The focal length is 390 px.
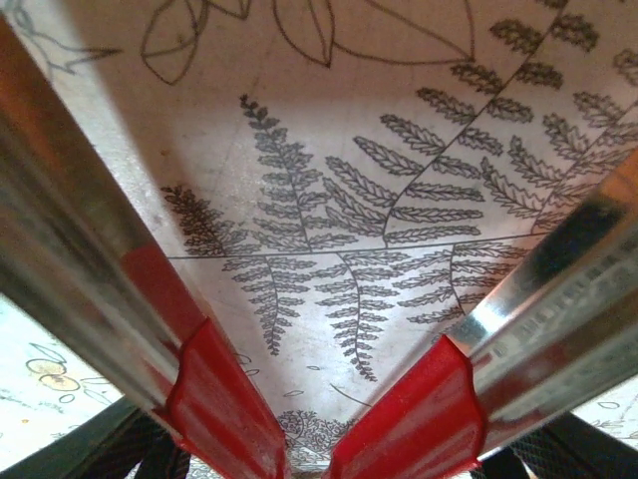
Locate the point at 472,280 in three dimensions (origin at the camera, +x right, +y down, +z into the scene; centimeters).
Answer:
(2.9, 0.7, 7.5)

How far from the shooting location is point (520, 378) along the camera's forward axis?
6.4cm

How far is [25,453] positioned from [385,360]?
13.1 cm

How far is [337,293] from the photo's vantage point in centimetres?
7.6

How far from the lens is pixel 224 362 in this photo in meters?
0.08

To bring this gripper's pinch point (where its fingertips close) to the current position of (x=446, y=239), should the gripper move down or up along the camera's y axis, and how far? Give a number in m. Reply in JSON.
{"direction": "up", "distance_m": 0.033}

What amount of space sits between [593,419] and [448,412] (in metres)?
0.08

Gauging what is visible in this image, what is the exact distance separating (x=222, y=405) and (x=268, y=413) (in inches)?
1.25

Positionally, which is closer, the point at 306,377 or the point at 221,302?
the point at 221,302

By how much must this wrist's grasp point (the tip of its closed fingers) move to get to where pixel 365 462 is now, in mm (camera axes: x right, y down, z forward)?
(10, 26, 6)

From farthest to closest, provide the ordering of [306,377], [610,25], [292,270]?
[306,377] > [292,270] > [610,25]

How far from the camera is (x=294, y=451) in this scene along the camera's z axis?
0.14 metres

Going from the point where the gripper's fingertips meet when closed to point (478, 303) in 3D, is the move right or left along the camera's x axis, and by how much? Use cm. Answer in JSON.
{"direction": "right", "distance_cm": 3.0}

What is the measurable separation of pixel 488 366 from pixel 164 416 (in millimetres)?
57

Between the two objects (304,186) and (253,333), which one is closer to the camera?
(304,186)

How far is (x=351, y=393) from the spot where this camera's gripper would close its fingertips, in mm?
15

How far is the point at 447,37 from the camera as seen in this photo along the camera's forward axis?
4.5cm

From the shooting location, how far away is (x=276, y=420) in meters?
0.12

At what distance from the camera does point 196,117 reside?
0.167 feet

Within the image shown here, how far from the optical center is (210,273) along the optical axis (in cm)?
7.2

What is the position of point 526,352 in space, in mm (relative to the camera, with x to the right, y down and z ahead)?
(34, 18, 63)

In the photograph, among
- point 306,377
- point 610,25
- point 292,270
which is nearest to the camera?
point 610,25

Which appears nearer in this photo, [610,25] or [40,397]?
[610,25]

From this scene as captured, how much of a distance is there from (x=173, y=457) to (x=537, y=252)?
0.267 ft

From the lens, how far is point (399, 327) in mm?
85

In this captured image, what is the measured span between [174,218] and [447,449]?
0.214 feet

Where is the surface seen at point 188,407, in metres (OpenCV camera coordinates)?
(-0.023, 0.029, 0.068)
